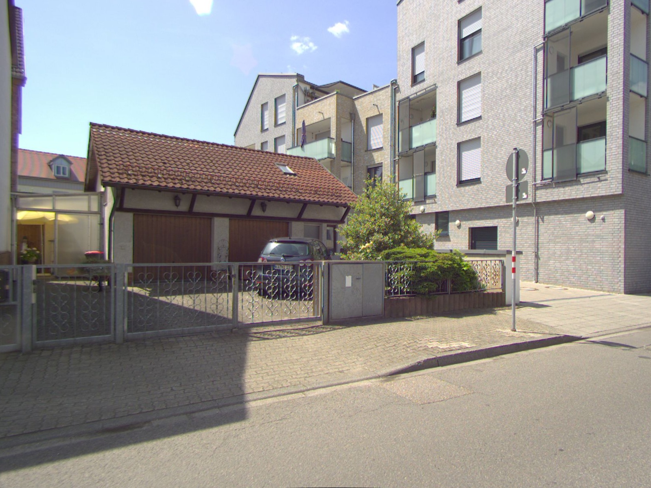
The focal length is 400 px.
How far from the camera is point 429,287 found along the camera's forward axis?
30.1 ft

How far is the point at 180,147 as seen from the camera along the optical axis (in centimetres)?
1494

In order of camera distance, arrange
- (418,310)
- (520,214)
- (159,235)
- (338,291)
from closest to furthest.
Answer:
(338,291), (418,310), (159,235), (520,214)

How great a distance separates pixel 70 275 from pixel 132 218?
3.10 m

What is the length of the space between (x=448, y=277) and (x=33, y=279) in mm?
7869

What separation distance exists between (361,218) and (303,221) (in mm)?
4232

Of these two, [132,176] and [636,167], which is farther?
[636,167]

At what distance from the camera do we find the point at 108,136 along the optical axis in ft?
44.8

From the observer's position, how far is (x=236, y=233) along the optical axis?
47.7 ft

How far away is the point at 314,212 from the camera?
16040 millimetres

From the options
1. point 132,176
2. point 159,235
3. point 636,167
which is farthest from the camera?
point 636,167

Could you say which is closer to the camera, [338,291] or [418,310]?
[338,291]

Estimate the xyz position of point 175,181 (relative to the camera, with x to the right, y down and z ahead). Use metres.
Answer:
(-4.44, -1.76, 11.99)

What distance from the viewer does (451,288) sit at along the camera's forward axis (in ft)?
31.0

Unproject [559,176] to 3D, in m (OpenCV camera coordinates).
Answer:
(8.91, -2.47, 15.00)

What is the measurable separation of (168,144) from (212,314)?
9119 mm

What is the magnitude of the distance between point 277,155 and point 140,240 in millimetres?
7242

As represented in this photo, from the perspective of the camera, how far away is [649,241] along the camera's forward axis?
47.9 ft

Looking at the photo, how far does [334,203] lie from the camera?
49.6ft

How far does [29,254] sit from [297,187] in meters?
10.1

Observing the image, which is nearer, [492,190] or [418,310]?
[418,310]

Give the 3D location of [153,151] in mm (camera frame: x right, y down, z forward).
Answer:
(-5768, -2972, 13649)

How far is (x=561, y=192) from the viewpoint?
14880 millimetres
